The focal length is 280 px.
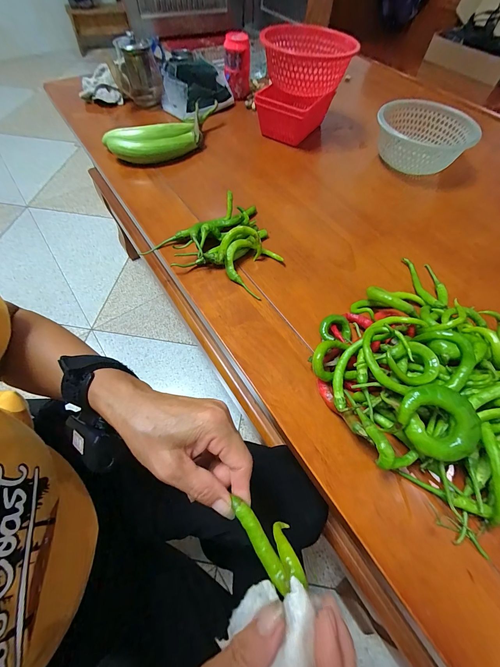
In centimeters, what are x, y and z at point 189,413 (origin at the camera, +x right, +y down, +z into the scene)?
(-4.4, 5.9, 20.6)

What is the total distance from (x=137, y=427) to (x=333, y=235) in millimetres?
390

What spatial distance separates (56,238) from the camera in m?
1.09

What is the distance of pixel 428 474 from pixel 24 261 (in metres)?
1.31

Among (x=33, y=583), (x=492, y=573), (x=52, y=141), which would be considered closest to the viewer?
(x=33, y=583)

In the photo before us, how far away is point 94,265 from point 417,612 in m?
1.19

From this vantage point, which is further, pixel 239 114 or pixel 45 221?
pixel 45 221

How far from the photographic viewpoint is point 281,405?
1.008 feet

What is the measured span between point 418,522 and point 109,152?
70.6 cm

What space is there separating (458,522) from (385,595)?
0.23 metres

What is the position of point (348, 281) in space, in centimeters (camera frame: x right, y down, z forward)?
(14.3, -7.5, 40.3)

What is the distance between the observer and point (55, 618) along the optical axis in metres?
0.28

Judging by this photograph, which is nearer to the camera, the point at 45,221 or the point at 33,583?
the point at 33,583

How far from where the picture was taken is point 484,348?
0.977 feet

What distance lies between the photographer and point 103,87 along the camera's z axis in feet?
1.89

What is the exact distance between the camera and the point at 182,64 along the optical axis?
0.59 m

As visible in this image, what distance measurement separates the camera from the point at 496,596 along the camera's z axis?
0.23 meters

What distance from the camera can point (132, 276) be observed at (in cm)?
102.8

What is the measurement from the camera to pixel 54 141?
134.8cm

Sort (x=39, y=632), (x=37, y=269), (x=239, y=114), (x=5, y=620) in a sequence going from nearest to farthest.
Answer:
(x=5, y=620) → (x=39, y=632) → (x=239, y=114) → (x=37, y=269)

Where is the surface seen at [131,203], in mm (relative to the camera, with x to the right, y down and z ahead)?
(-202, -222, 475)

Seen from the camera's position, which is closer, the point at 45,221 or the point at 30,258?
the point at 30,258

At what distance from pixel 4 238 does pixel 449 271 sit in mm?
1435
